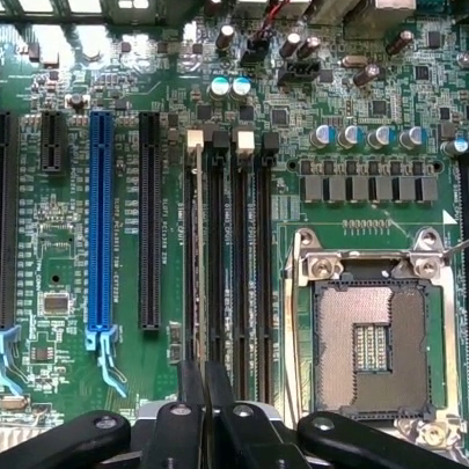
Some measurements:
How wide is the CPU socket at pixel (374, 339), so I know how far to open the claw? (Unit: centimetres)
~4.9cm.
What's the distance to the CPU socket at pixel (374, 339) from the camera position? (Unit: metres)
~0.196m.
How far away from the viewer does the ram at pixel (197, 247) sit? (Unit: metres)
~0.195m.
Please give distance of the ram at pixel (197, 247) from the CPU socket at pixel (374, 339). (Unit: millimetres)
~87mm.
